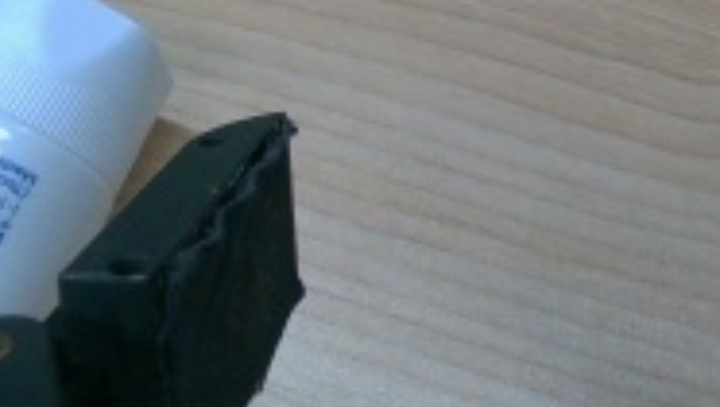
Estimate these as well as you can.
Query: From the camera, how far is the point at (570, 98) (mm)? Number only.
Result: 169
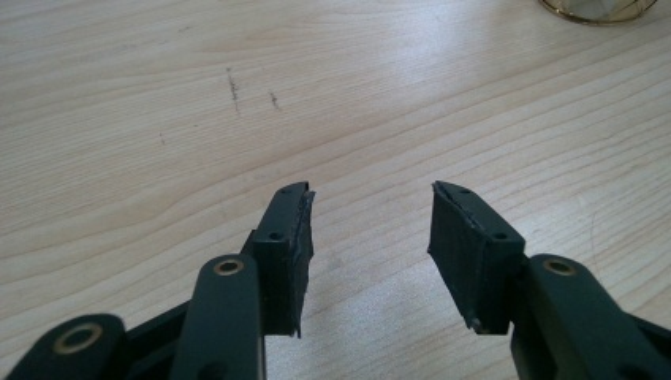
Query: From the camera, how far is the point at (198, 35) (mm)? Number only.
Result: 232
